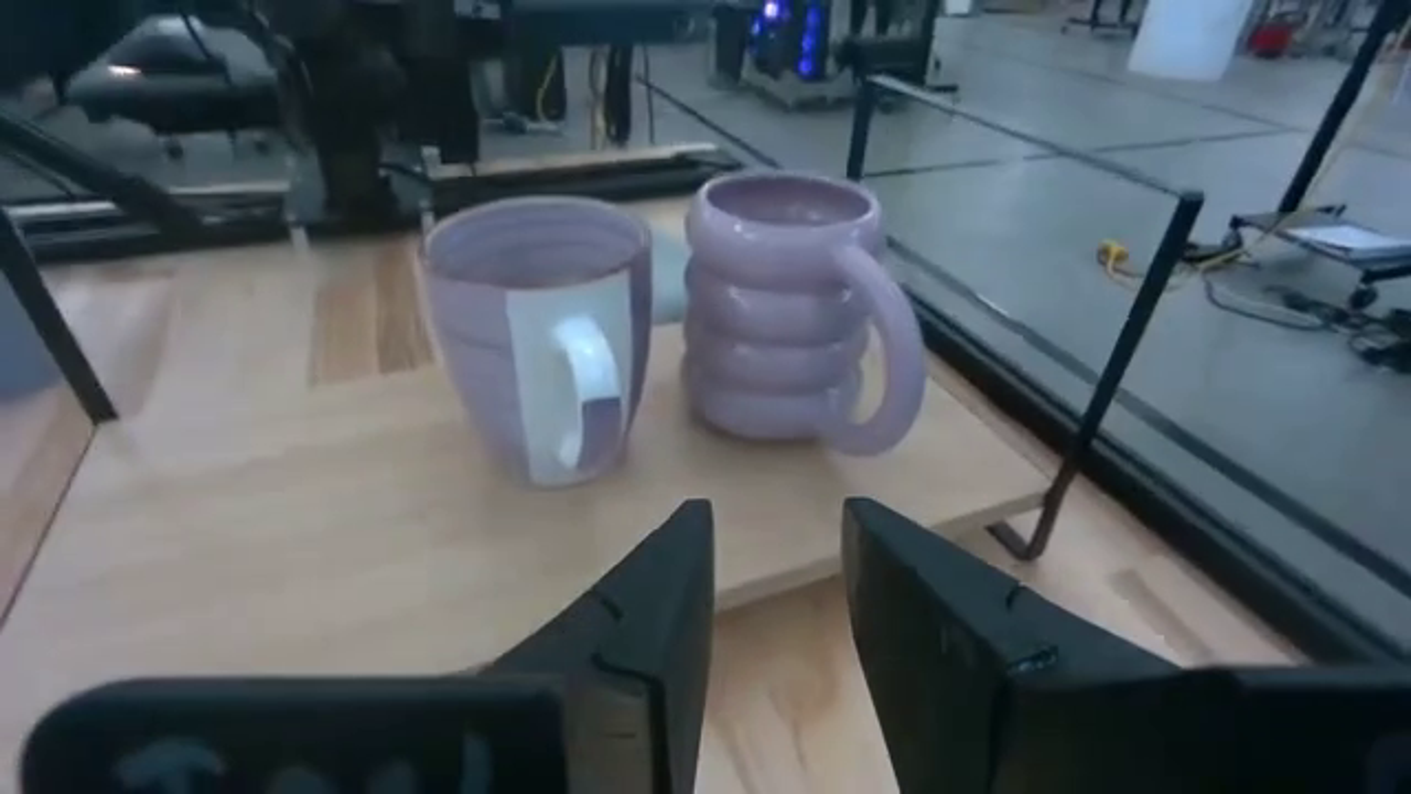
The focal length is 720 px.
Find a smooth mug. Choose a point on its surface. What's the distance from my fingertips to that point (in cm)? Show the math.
Where the fingertips would meet: pixel (776, 523), depth: about 10.9 cm
Smooth mug: pixel (552, 406), depth: about 26.3 cm
Ahead = object depth - fingertip depth = 26.3 - 10.9 = 15.4 cm
Right of the fingertips: about -6.7 cm
Down from the fingertips: about -1.7 cm
Distance = sqrt(ahead^2 + right^2 + down^2) = sqrt(15.4^2 + (-6.7)^2 + (-1.7)^2) = 16.9 cm
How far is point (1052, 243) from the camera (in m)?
2.812
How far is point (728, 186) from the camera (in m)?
0.321
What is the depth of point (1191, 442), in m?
1.787
